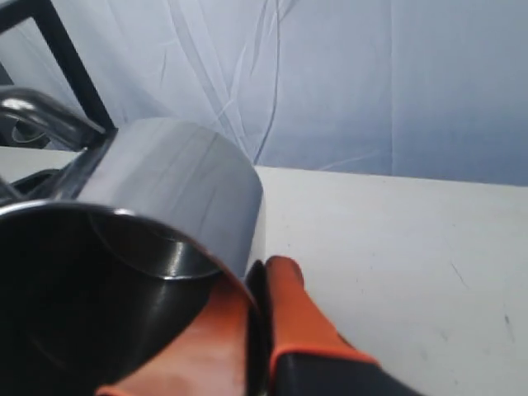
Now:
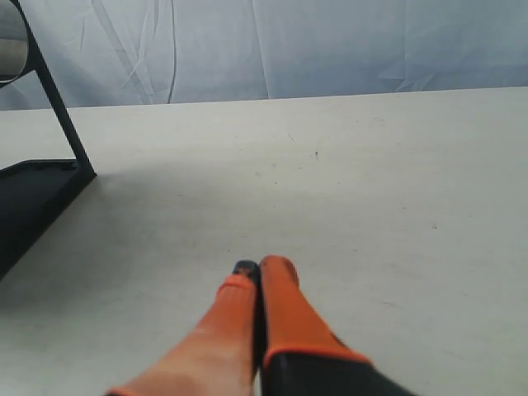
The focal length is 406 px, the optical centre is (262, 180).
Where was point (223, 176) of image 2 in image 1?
[367, 342]
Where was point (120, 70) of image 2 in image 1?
[206, 108]
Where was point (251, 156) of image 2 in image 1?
[401, 301]
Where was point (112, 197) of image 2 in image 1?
hidden
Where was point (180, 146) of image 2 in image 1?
[294, 257]
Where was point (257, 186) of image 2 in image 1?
[426, 380]
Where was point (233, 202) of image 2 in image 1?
out of view
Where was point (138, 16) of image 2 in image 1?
[233, 52]
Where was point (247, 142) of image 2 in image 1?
[390, 267]
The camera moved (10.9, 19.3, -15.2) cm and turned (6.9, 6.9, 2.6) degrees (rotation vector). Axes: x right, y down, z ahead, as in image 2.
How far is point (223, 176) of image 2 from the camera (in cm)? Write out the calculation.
Match in image 1: (367, 342)
Lens distortion: small
Corrected for the turn = (367, 342) rotated by (-6.9, -6.9, -2.6) degrees = (329, 393)
Disparity in y = 393 - 176 = 217 px
Pixels from centre = 393 - 180 = 213 px
Depth = (focal length * move down - pixels from centre * move ahead) / disparity = (406 * 19.3 - 213 * (-15.2)) / 217 = (7835.8 - (-3237.6)) / 217 = 11073.4 / 217 = 51.0 cm
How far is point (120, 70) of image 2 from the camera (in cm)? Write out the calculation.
Match in image 1: (206, 108)
Lens distortion: small
Corrected for the turn = (206, 108) rotated by (-6.9, -6.9, -2.6) degrees = (154, 160)
Disparity in y = 160 - 70 = 90 px
Pixels from centre = 160 - 180 = -20 px
Depth = (focal length * move down - pixels from centre * move ahead) / disparity = (406 * 19.3 - (-20) * (-15.2)) / 90 = (7835.8 - 304) / 90 = 7531.8 / 90 = 83.7 cm
